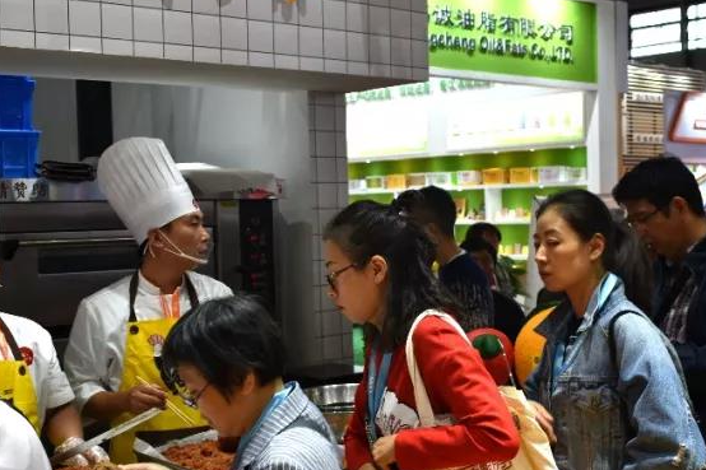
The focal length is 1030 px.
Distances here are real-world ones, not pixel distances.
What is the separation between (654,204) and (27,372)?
2008 millimetres

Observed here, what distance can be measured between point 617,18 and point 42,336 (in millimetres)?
7814

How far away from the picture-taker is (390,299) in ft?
7.91

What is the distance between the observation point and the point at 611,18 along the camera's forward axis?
9.79 m

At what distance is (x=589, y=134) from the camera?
1030cm

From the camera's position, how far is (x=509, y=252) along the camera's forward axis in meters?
12.1

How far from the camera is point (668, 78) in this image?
475 inches

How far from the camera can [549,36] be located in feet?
30.2

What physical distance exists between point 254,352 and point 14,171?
3080 millimetres

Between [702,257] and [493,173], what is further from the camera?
[493,173]

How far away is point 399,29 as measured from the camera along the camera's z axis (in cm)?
484

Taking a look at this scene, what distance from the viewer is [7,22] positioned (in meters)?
3.66

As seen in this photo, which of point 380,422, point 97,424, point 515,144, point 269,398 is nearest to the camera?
point 269,398

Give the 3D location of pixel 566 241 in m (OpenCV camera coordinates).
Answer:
(0.56, 0.02, 2.70)

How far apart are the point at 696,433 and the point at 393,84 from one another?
2.81 meters

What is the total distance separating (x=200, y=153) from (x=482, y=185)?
6059mm

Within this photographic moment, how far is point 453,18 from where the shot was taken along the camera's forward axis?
8.26 meters

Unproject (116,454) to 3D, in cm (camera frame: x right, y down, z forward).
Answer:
(-80, 75, 352)

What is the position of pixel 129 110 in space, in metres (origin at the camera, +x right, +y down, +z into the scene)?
(-1.42, -0.79, 6.76)

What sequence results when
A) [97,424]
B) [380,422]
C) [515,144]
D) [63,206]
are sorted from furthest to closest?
[515,144], [63,206], [97,424], [380,422]

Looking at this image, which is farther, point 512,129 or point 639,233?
point 512,129

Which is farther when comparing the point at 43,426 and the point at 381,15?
the point at 381,15

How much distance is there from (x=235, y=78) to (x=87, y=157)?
225 cm
